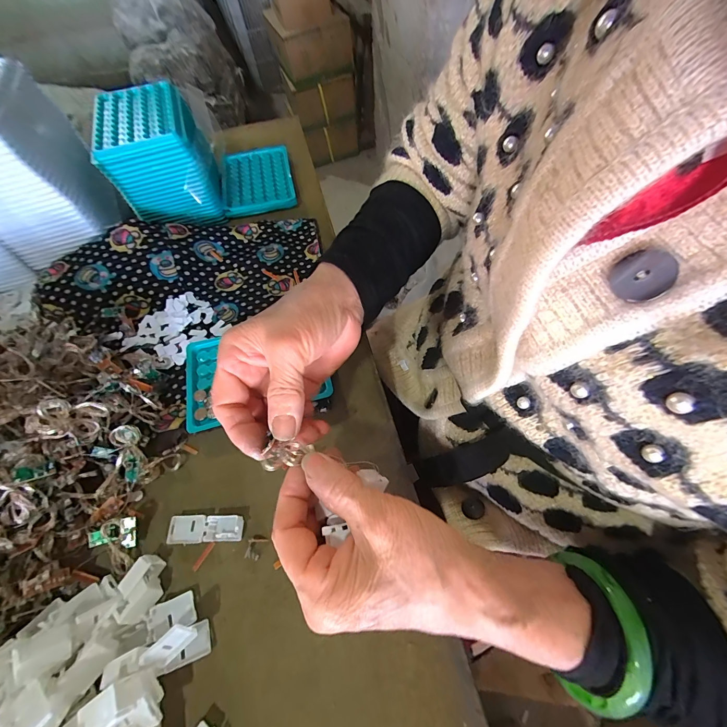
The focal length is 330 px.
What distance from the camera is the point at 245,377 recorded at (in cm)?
21.1

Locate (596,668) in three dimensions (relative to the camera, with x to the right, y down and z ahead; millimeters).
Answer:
(116, 152, 163)

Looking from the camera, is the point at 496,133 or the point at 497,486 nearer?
the point at 496,133

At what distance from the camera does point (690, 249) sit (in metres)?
0.125

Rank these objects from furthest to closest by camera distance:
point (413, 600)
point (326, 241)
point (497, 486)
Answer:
1. point (326, 241)
2. point (497, 486)
3. point (413, 600)

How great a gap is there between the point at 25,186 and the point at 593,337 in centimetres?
48.1

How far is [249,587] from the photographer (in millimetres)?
238

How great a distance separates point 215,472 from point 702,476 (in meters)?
0.309

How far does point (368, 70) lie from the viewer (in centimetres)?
158.1

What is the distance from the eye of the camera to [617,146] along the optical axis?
0.104 metres

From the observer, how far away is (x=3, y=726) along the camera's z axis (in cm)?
17.2

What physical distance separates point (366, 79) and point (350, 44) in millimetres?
186

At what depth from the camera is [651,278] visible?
130 mm

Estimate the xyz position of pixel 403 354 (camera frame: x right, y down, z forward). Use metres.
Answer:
(0.050, -0.011, 0.403)

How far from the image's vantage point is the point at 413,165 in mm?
305

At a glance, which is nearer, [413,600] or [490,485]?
[413,600]

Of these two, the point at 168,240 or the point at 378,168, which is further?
the point at 378,168

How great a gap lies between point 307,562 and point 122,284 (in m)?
0.345

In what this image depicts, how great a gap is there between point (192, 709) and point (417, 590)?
0.609ft

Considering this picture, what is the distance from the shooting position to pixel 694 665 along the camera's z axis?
167 millimetres

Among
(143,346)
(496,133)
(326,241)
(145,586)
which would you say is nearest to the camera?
(496,133)

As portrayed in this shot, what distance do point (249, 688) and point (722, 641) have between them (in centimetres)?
27.9

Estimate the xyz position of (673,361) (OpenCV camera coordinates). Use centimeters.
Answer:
(12.0, -0.1, 12.6)
